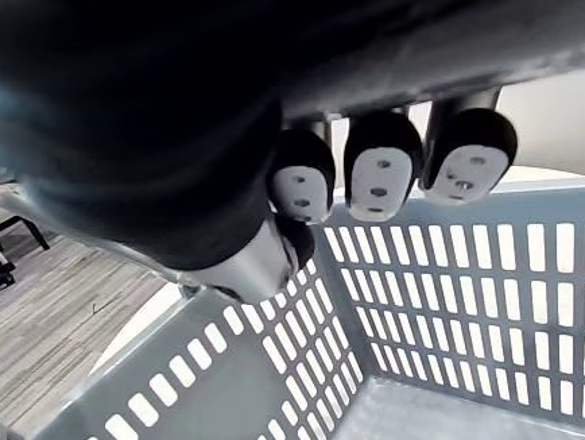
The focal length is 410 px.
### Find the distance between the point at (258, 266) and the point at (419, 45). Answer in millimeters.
57 millimeters

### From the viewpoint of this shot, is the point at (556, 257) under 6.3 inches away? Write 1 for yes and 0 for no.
0

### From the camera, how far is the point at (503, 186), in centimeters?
22 centimeters

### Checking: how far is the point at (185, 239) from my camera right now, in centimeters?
7 centimeters

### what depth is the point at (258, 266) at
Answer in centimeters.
9 centimeters

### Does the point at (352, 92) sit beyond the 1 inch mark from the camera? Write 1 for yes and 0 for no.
1

